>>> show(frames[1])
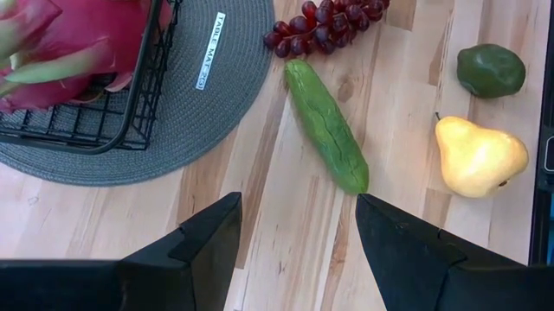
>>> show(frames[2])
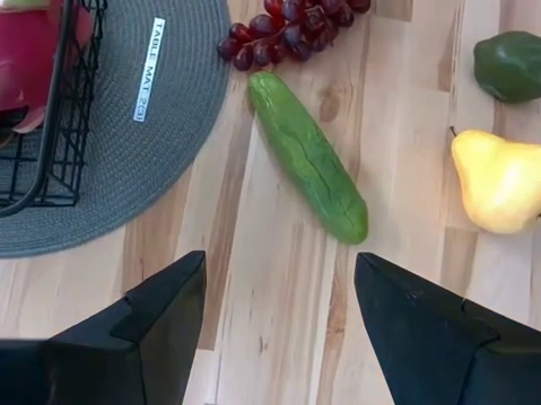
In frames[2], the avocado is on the right.
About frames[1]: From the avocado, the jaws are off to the left as seen in the photo.
